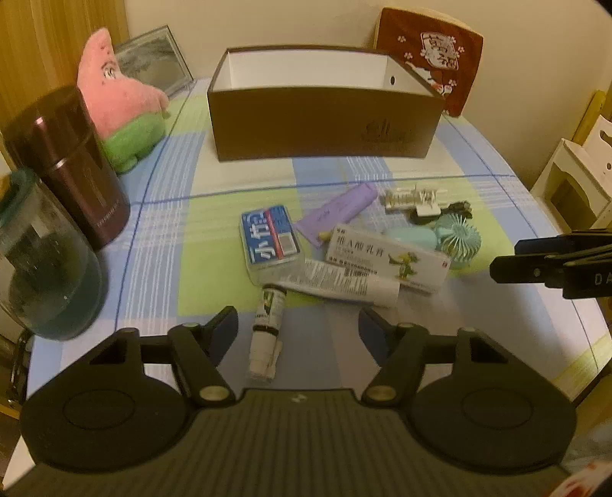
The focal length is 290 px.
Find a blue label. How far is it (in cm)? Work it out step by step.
Location: (268, 233)
Opposite edges: (245, 240), (291, 229)
Size in the image = sqrt((291 - 245)^2 + (240 - 229)^2) = 47 px
True size: about 4.8 cm
Distance = focal length * true size / size in the image = 290 * 4.8 / 47 = 29.6 cm
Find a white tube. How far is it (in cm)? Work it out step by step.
Location: (317, 278)
Opposite edges: (290, 272), (397, 296)
Size in the image = sqrt((397 - 290)^2 + (296 - 272)^2) = 110 px
True size: about 10.8 cm
Distance = focal length * true size / size in the image = 290 * 10.8 / 110 = 28.5 cm
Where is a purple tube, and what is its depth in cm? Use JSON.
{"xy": [339, 211], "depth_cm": 33.7}
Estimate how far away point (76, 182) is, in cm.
23.5
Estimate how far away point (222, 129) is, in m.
0.364
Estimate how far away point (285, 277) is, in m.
0.283
